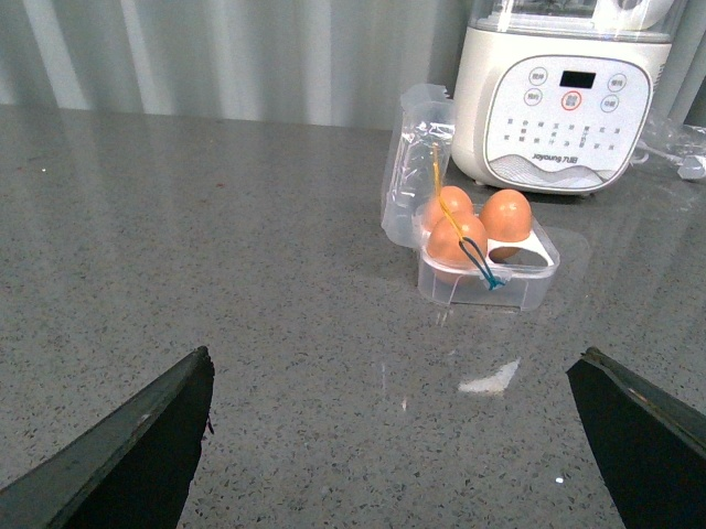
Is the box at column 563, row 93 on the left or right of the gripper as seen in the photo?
Right, that's it.

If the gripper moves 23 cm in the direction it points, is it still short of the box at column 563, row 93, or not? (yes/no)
Yes

